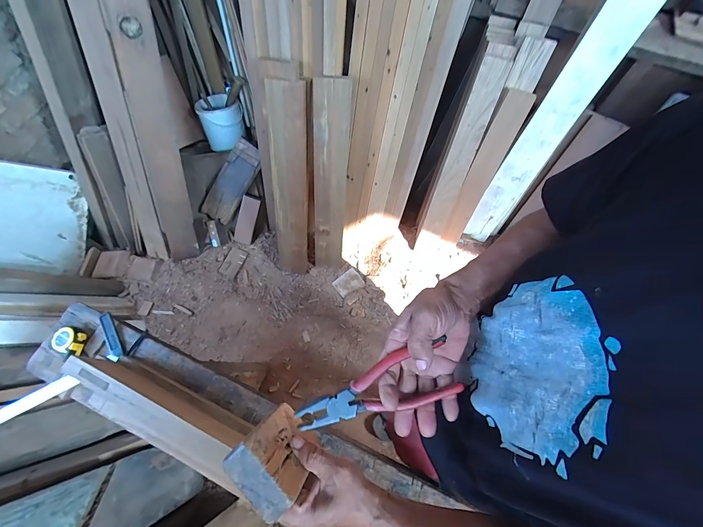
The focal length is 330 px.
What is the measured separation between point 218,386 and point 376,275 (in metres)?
0.86

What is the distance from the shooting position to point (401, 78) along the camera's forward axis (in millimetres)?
1009

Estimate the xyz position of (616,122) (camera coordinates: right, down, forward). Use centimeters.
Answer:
(98.9, -52.6, 122.4)

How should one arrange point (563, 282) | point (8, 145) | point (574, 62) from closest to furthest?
1. point (563, 282)
2. point (574, 62)
3. point (8, 145)

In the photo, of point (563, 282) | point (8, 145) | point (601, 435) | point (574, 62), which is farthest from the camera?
point (8, 145)

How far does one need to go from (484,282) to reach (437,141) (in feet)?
3.90

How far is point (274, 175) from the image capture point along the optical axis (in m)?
1.16

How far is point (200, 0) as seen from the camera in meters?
1.14

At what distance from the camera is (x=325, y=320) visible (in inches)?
56.08

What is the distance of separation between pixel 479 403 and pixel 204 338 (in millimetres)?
1248

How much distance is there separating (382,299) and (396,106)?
755mm

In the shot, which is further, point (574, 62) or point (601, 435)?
point (574, 62)

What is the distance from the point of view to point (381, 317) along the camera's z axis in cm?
140.3

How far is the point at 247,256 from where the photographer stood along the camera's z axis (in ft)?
4.89

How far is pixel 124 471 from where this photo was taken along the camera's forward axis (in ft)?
3.04

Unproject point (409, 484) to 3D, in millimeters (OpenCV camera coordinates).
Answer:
(117, 449, 669)

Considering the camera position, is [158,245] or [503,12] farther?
[158,245]

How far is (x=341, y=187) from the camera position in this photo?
1.31 meters

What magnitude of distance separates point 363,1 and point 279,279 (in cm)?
104.7

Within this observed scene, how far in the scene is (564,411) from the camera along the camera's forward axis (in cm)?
25.6

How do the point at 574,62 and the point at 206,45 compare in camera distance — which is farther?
the point at 206,45

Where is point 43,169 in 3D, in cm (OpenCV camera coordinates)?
(-113.6, -34.6, 121.2)

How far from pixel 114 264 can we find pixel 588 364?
5.444 feet
